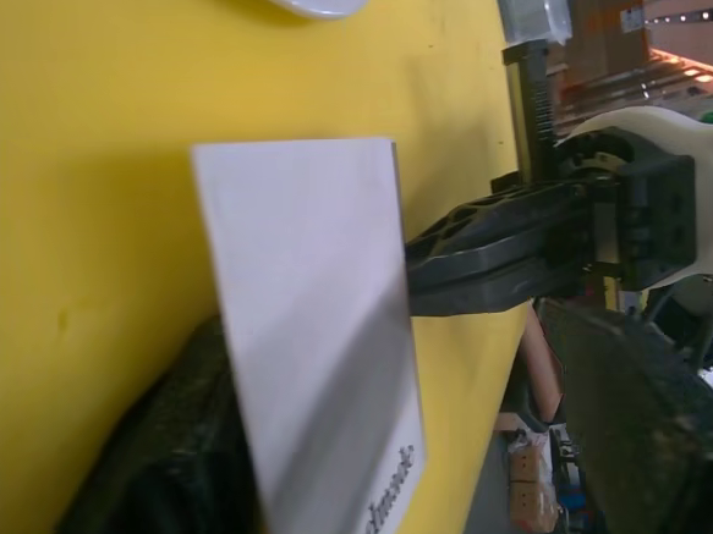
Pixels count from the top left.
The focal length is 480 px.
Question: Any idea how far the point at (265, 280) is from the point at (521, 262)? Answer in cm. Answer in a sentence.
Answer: A string stretched from the point at (265, 280) to the point at (521, 262) would measure 8.4cm.

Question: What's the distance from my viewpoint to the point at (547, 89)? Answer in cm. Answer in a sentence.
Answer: In camera coordinates, the point at (547, 89) has a depth of 15.2cm.

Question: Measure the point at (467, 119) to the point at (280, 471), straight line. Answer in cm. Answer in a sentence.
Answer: The segment joining the point at (467, 119) and the point at (280, 471) has a length of 20.8cm.

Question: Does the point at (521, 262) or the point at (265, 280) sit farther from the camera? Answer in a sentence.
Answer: For the point at (521, 262) versus the point at (265, 280), the deeper object is the point at (521, 262).

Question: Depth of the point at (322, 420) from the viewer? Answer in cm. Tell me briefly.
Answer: The depth of the point at (322, 420) is 7.2cm.

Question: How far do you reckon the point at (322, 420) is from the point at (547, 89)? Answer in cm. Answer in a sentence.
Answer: The point at (322, 420) and the point at (547, 89) sit about 13.1cm from each other.

